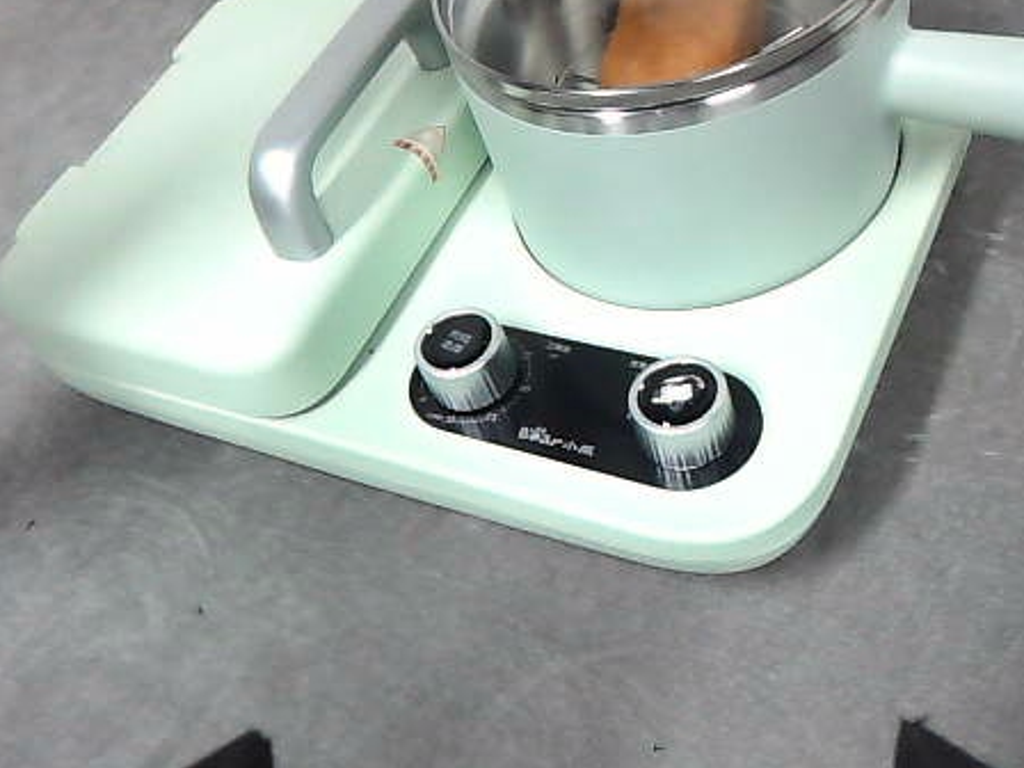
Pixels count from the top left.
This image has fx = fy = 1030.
**Question:** To reach the orange-brown potato near (689,21) from the image centre, should the gripper move away from or towards the image's right edge?
**Answer:** towards

**Question:** With x set to the orange-brown potato near (689,21)'s center column, would img[:, :x] contain the knob near (465,348)'s center?
**Answer:** yes

